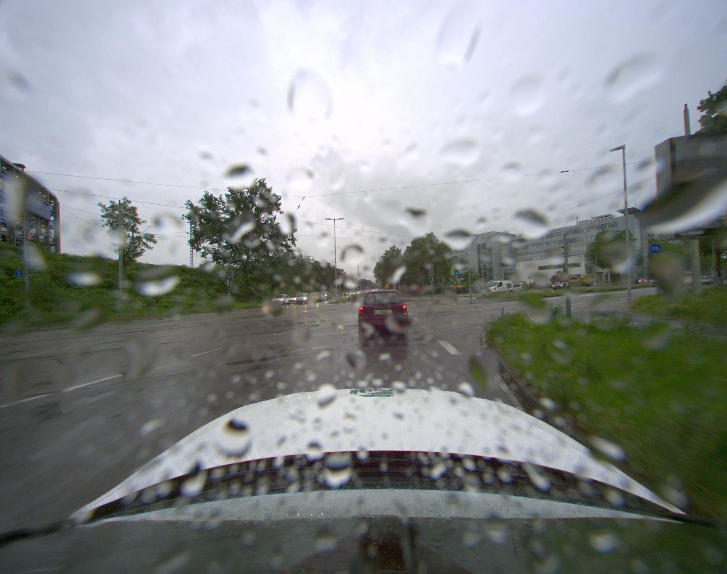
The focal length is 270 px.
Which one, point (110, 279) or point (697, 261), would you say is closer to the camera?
point (697, 261)

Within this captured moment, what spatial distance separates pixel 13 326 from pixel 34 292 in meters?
3.37

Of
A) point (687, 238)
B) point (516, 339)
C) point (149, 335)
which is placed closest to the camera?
point (516, 339)

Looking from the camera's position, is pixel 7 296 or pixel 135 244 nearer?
pixel 7 296

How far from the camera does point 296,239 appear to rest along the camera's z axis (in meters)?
49.0

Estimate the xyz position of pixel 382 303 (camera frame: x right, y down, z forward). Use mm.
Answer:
(439, 546, 8312)

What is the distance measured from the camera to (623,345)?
441 cm

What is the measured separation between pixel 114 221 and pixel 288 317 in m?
27.0

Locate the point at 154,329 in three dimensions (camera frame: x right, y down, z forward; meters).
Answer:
(-10.03, 2.03, 12.74)

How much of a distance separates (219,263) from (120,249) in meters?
21.3

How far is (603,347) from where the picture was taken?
16.3 feet

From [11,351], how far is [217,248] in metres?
43.4

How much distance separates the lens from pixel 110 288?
27154 mm

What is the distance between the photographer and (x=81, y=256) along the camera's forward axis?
2897 cm

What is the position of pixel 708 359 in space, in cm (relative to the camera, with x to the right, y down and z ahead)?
(458, 99, 366)

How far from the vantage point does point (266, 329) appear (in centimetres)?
1110

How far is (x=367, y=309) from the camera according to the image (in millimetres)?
8312

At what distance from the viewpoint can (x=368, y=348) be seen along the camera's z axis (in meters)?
8.14

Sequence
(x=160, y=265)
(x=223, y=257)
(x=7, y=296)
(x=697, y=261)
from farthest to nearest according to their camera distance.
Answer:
(x=223, y=257) > (x=160, y=265) > (x=7, y=296) > (x=697, y=261)

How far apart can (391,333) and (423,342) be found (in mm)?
1132

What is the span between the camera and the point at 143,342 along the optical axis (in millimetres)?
9212

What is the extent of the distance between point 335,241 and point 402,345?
1062 inches

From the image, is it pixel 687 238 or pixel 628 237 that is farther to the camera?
pixel 628 237
